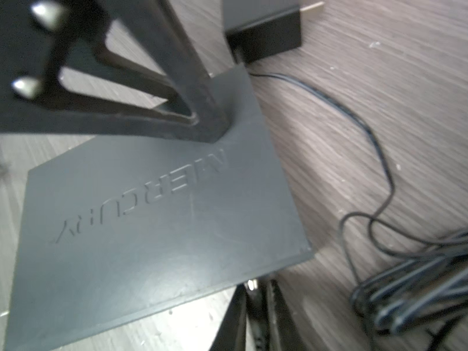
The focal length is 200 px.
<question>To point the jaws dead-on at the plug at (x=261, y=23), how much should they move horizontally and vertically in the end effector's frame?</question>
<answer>right 4mm and up 112mm</answer>
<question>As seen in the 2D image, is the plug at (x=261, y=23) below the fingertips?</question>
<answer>no</answer>
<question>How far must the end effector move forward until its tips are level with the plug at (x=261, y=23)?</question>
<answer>82mm</answer>
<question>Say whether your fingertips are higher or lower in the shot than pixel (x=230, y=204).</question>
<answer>lower</answer>
